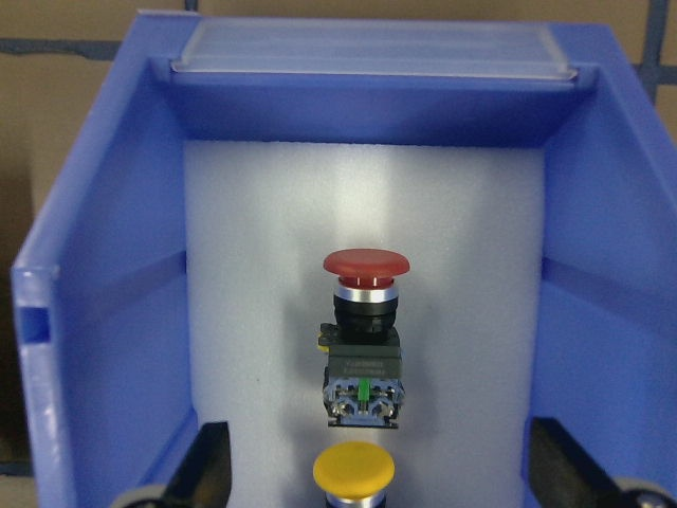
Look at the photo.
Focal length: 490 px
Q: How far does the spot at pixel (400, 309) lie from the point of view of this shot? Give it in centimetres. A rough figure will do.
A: 25
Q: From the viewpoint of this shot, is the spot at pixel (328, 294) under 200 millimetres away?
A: No
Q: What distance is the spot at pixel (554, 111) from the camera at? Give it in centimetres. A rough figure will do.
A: 21
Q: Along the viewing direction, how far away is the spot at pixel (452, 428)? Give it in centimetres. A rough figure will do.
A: 26
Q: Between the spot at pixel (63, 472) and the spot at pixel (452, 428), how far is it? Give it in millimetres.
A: 180
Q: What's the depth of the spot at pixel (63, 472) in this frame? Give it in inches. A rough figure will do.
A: 6
